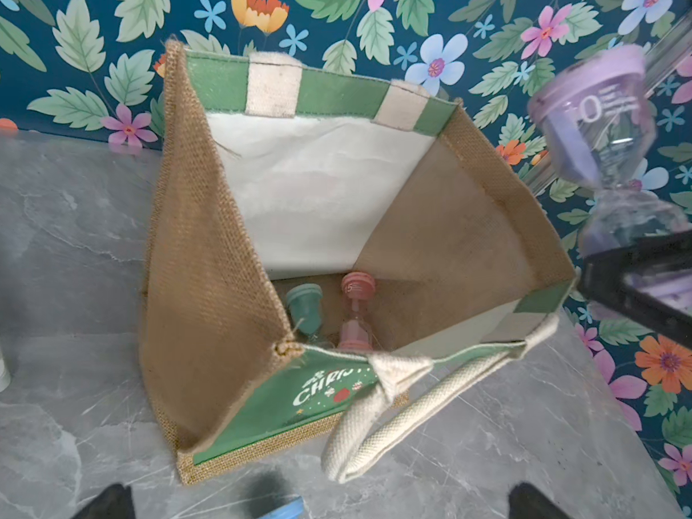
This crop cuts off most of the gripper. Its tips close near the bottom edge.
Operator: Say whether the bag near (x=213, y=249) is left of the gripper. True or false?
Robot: true
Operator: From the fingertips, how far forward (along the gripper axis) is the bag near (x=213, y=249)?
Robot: 98 mm
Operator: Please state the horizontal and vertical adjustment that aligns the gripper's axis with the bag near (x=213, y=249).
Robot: 51 mm left, then 24 mm up
